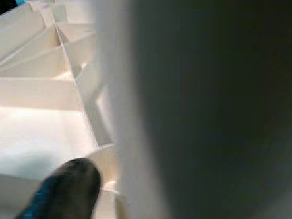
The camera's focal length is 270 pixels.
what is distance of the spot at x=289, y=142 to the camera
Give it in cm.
5.4 centimeters
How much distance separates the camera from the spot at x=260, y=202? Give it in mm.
59 millimeters
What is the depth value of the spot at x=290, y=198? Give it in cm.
6.0 centimeters
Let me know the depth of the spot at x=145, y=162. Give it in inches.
2.7 inches
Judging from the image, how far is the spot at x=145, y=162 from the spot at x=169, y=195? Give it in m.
0.010 meters
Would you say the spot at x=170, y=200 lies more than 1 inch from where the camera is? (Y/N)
Y
